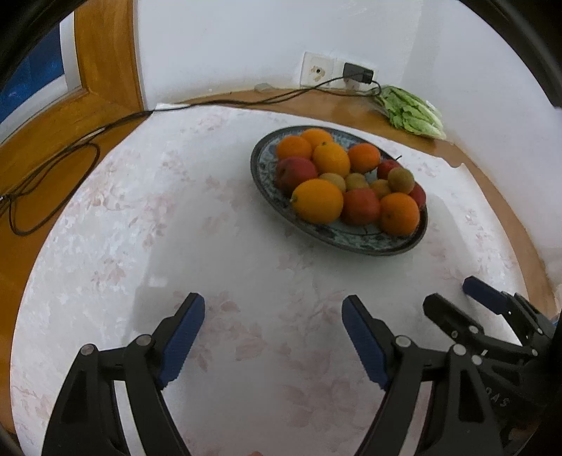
Prompt: quick q: pixel column 180, row 291 under 8 in from the cam? Write 1 for yes and 0 for no.
Response: 1

Prompt: Work out which of pixel column 179, row 222 and pixel column 281, row 341 is closer to the camera.
Response: pixel column 281, row 341

Prompt: I want to know how far pixel column 293, row 199 is from the camera.
Response: 5.4 in

Prompt: In this picture, how far from the camera is pixel column 325, row 65?
Response: 14.3 in

Prompt: In the actual world, pixel column 137, row 242 is how far from pixel column 338, row 337?
Response: 6.0 in

Prompt: How far away from the viewer does pixel column 137, row 242 sit?
Response: 5.4 in

Prompt: What distance is pixel column 338, row 337 from the camera at?
Response: 4.6 in

